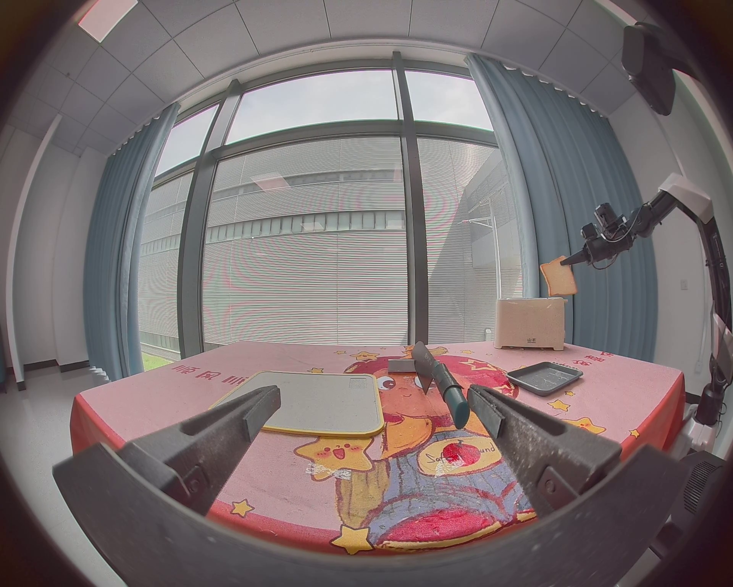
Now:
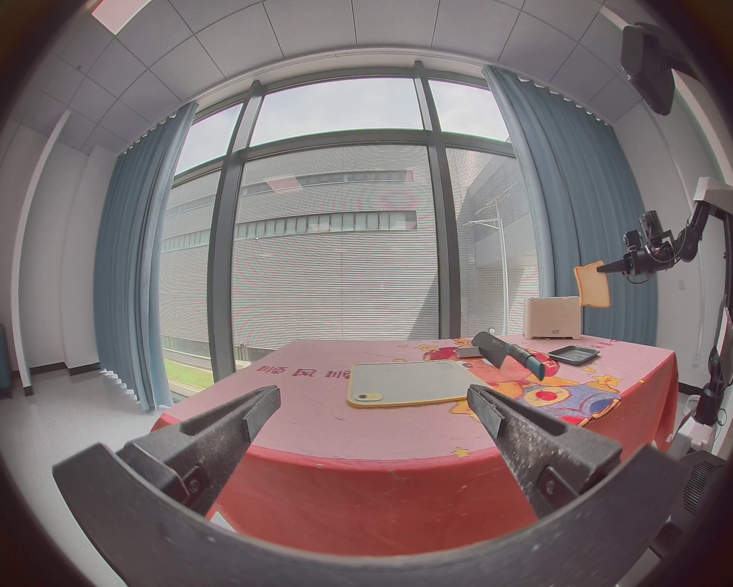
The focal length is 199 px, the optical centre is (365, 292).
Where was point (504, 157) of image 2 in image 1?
[489, 148]
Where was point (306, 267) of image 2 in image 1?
[270, 266]
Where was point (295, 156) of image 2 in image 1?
[266, 153]
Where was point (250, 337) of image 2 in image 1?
[218, 336]
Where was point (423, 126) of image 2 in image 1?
[399, 117]
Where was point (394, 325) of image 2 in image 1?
[359, 327]
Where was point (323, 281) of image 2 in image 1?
[286, 280]
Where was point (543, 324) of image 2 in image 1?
[515, 331]
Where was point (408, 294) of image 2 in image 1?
[374, 294]
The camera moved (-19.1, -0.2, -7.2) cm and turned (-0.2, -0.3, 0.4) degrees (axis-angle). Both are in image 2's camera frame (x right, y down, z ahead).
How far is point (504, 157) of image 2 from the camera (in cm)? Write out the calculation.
In image 1: (489, 148)
Lens distortion: too large to triangulate
Estimated depth ≈ 106.5 cm
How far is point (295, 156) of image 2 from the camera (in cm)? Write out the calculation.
In image 1: (266, 153)
Lens distortion: too large to triangulate
Estimated depth ≈ 117.6 cm
